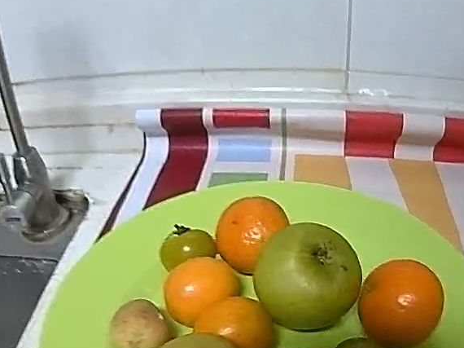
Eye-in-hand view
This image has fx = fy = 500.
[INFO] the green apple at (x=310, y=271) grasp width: 0.05 m
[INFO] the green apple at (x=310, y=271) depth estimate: 0.22 m
